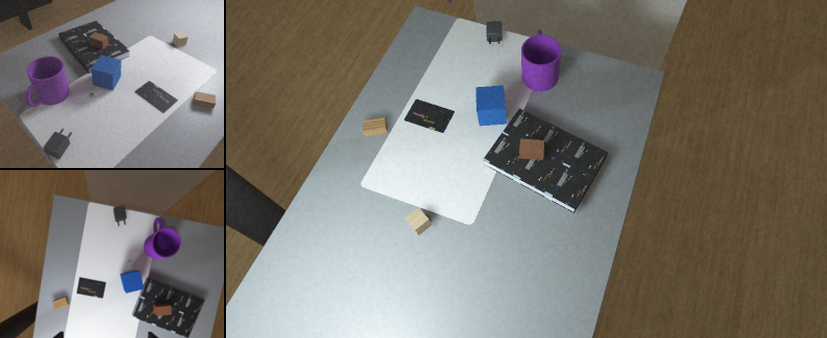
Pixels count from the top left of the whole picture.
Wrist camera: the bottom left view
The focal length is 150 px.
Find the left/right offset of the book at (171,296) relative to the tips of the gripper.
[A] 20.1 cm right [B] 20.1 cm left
A
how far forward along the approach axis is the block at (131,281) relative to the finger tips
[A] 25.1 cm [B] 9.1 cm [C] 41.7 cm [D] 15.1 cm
A
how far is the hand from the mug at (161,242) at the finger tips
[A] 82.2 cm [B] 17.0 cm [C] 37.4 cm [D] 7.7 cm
C
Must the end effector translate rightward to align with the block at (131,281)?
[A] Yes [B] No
A
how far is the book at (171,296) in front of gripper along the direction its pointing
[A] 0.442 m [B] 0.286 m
B
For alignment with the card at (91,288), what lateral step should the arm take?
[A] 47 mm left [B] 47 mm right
A
